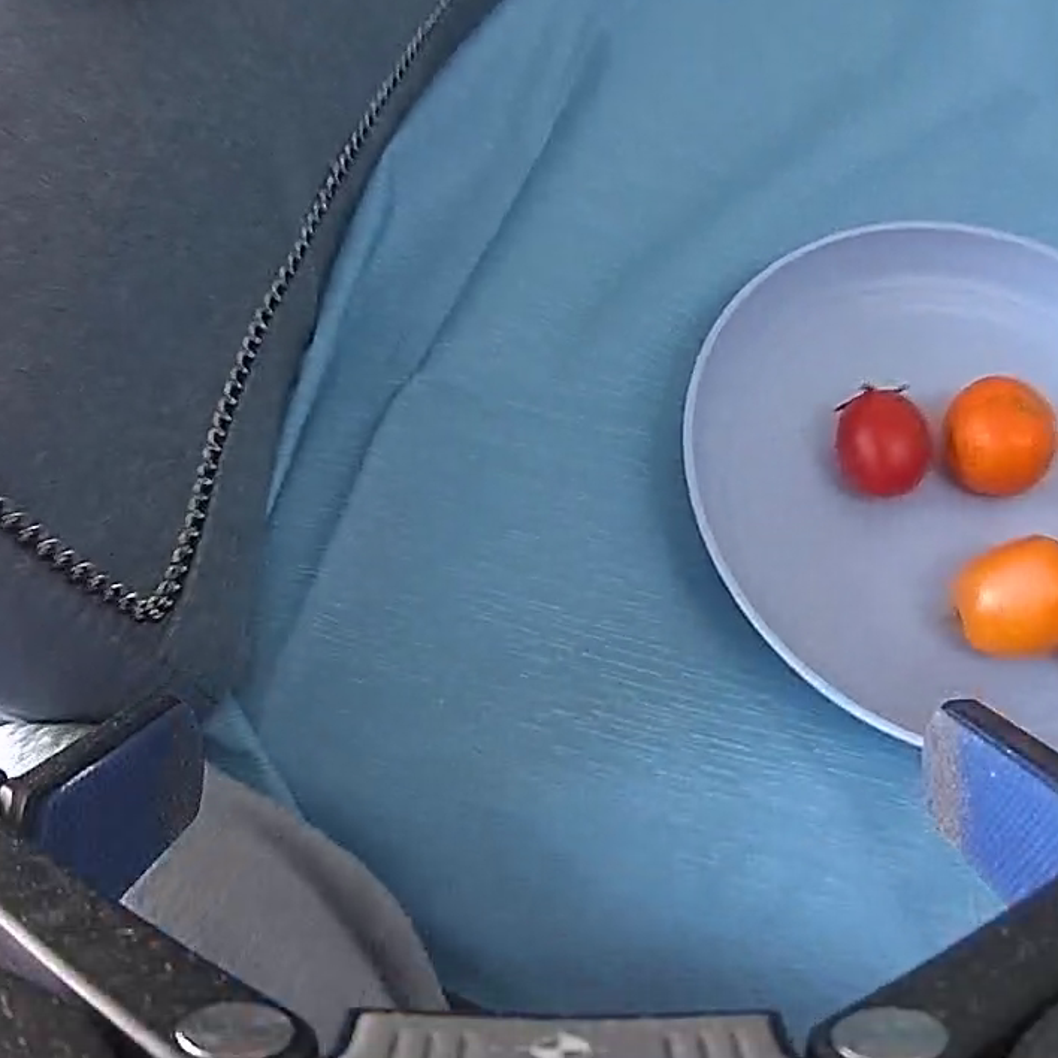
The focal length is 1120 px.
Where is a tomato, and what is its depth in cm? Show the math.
Location: (879, 429)
Edges: (883, 387), (883, 496)
Apparent size = 496 − 387 = 109 px
Physical size ≈ 3.3 cm
Distance = focal length × physical size ÷ apparent size = 1120 × 3.3 ÷ 109 = 33.9 cm
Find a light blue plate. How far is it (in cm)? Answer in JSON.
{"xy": [928, 308], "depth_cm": 37.3}
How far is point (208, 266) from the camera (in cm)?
30.0
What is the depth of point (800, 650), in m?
0.300
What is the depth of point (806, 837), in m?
0.286
